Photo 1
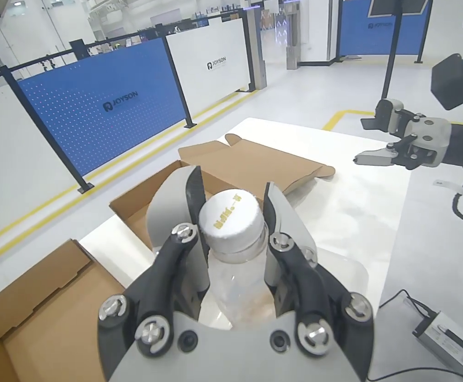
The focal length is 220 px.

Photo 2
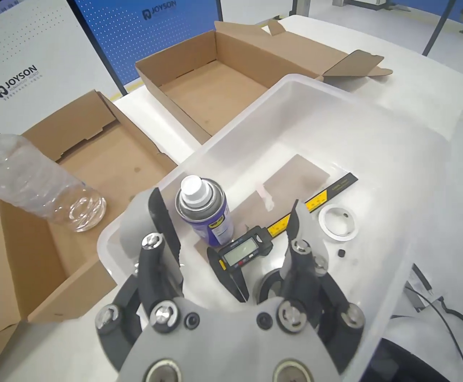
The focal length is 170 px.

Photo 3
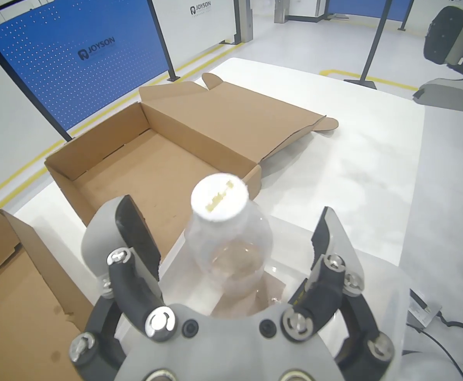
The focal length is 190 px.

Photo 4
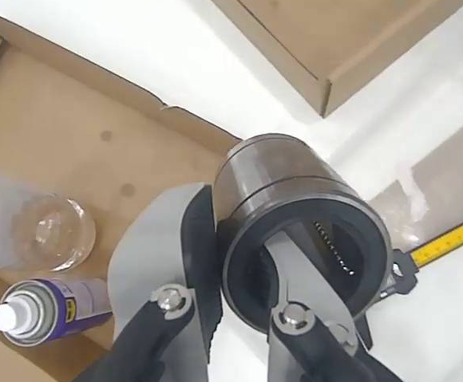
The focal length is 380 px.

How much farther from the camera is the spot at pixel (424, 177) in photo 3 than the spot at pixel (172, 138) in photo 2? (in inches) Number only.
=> 31.7
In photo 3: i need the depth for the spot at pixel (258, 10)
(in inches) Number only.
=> 137.3
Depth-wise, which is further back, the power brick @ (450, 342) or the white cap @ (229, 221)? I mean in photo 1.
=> power brick
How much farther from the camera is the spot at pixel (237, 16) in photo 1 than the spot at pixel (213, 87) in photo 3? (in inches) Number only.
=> 93.3
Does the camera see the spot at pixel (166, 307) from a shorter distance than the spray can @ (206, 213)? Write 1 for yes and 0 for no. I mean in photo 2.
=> 1
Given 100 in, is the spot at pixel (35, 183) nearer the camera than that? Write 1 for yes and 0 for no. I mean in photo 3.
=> 1
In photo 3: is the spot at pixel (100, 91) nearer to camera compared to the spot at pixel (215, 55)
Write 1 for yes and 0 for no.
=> 1
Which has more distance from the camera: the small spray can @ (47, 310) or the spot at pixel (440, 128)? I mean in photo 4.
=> spot at pixel (440, 128)
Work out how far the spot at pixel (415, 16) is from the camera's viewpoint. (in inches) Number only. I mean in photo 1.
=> 116.5
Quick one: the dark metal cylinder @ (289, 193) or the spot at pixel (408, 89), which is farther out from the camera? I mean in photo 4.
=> spot at pixel (408, 89)
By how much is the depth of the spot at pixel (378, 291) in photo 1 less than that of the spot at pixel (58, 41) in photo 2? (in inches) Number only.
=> 37.9
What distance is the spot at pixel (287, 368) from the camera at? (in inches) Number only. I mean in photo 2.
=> 1.8
